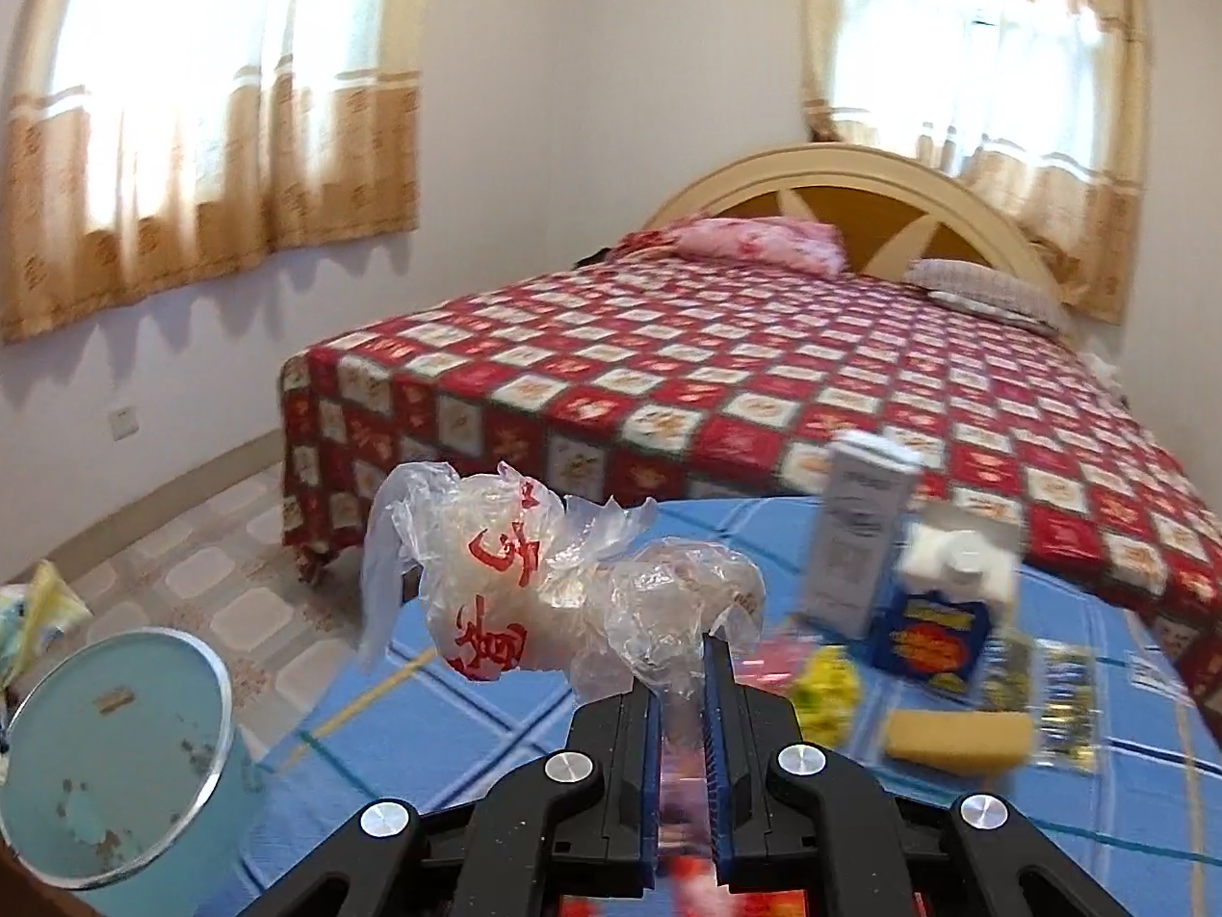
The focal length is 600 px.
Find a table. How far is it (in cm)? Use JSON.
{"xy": [1114, 834], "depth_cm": 22.9}
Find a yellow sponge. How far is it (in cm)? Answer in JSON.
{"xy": [955, 738], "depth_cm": 27.7}
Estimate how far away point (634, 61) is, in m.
2.253
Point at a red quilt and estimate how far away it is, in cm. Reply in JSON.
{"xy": [777, 391], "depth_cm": 79.9}
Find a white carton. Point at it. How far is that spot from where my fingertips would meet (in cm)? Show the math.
Where the fingertips would meet: pixel (676, 666), depth: about 12.9 cm
White carton: pixel (859, 536), depth: about 35.6 cm
Ahead = object depth - fingertip depth = 35.6 - 12.9 = 22.7 cm
Right of the fingertips: about 11.5 cm
Down from the fingertips: about -1.6 cm
Distance = sqrt(ahead^2 + right^2 + down^2) = sqrt(22.7^2 + 11.5^2 + (-1.6)^2) = 25.5 cm
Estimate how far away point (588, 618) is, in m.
0.123
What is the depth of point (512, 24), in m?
1.945
